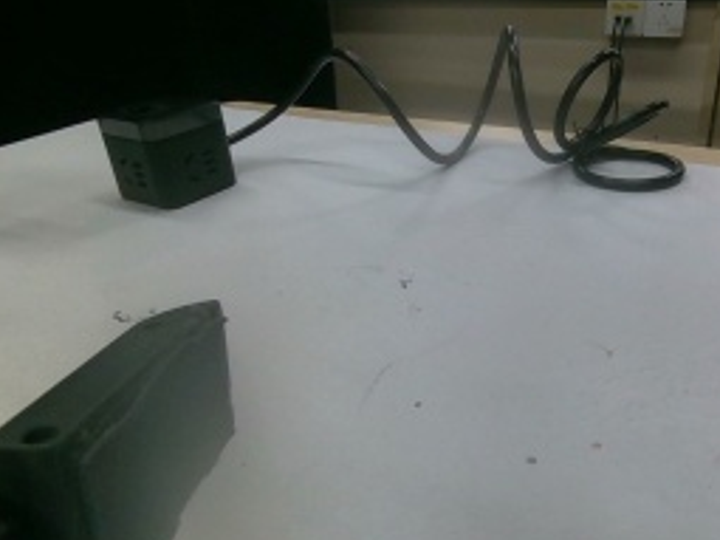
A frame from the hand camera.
Operator: Quick check: width of the cube?
A) 7 centimeters
B) 5 centimeters
Robot: A) 7 centimeters
Operator: How far off is the cube from whoever took this picture?
A) 37 centimeters
B) 75 centimeters
Robot: A) 37 centimeters
